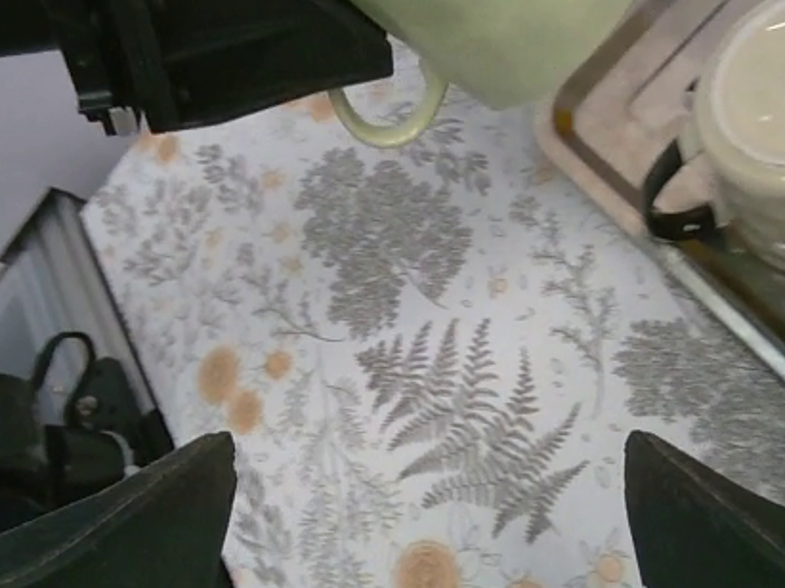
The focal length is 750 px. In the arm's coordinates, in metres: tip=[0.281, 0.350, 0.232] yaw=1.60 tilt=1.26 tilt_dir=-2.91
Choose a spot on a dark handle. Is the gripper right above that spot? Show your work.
Dark handle: at (690, 224)
Going straight down, the gripper lands at: (701, 535)
Error right in the picture ≈ 0.015 m
Error up in the picture ≈ 0.138 m
Picture right, in the arm's axes = (cos(yaw), sin(yaw)) = (cos(1.60), sin(1.60)) = (-0.029, 1.000)
Picture up, in the arm's axes = (-sin(yaw), cos(yaw)) = (-1.000, -0.029)
Move = error right × picture right + error up × picture up = 0.015 × (-0.029, 1.000) + 0.138 × (-1.000, -0.029) = (-0.138, 0.011) m
Goal = tip + move = (0.281, 0.350) + (-0.138, 0.011) = (0.143, 0.361) m
Distance to move = √((-0.138)² + 0.011²) = 0.138 m
Lined up (within 0.02 m)? 0.138 ≥ 0.02, so no
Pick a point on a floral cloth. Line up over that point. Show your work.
Floral cloth: at (430, 344)
Going straight down, the gripper lands at: (701, 535)
Error right in the picture ≈ -0.136 m
Error up in the picture ≈ 0.111 m
Picture right, in the arm's axes = (cos(yaw), sin(yaw)) = (cos(1.60), sin(1.60)) = (-0.029, 1.000)
Picture up, in the arm's axes = (-sin(yaw), cos(yaw)) = (-1.000, -0.029)
Move = error right × picture right + error up × picture up = -0.136 × (-0.029, 1.000) + 0.111 × (-1.000, -0.029) = (-0.107, -0.139) m
Goal = tip + move = (0.281, 0.350) + (-0.107, -0.139) = (0.174, 0.211) m
Distance to move = √((-0.107)² + (-0.139)²) = 0.175 m
Lined up to begin with (within 0.02 m)? 0.175 ≥ 0.02, so no
